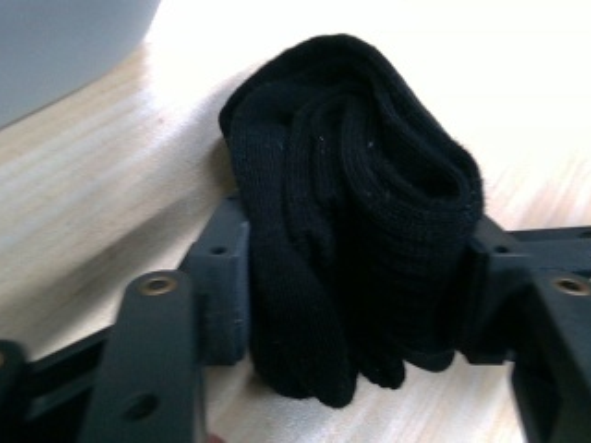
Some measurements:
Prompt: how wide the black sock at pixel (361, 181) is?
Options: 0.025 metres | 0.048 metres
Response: 0.048 metres

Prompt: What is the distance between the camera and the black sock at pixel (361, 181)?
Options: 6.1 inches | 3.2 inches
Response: 3.2 inches

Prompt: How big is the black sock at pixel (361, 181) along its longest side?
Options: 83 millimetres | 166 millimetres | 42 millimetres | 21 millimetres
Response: 83 millimetres

